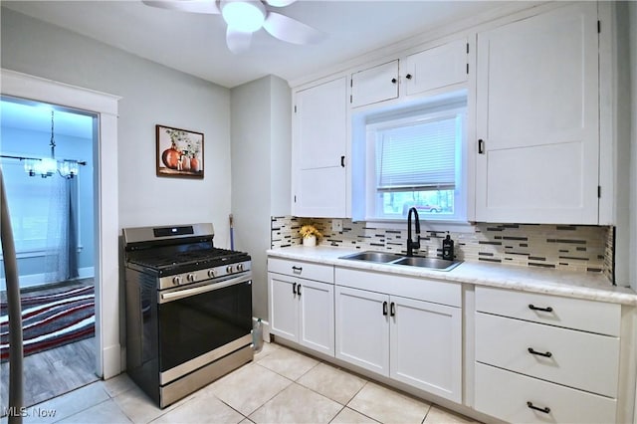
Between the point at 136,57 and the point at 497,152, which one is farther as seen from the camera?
the point at 136,57

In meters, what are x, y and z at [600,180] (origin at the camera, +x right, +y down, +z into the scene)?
(1.56, -0.17, 1.67)

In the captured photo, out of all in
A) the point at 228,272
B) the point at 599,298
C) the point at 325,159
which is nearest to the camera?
the point at 599,298

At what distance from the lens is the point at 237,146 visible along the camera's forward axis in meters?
3.18

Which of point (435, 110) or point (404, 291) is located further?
point (435, 110)

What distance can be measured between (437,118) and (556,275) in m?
1.42

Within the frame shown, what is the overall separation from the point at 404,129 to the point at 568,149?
123 cm

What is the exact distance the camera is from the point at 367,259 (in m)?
2.71

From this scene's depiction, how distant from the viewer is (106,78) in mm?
2334

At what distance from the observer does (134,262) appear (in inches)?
89.0

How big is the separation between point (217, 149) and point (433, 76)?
2123 millimetres

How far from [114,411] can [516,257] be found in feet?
9.41

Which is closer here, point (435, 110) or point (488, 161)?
point (488, 161)

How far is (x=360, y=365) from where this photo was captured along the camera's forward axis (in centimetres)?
225

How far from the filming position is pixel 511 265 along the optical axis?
84.5 inches

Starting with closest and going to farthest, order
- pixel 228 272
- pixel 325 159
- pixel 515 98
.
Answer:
pixel 515 98, pixel 228 272, pixel 325 159

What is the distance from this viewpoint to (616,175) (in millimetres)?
1615

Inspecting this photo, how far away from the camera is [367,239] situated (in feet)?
9.49

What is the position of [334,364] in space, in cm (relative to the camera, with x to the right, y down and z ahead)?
(13, 124, 247)

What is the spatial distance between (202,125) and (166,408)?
93.2 inches

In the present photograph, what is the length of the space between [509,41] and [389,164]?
123 cm

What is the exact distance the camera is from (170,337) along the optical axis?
2.01 meters

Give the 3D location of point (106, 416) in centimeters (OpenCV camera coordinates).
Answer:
(-131, 127, 188)
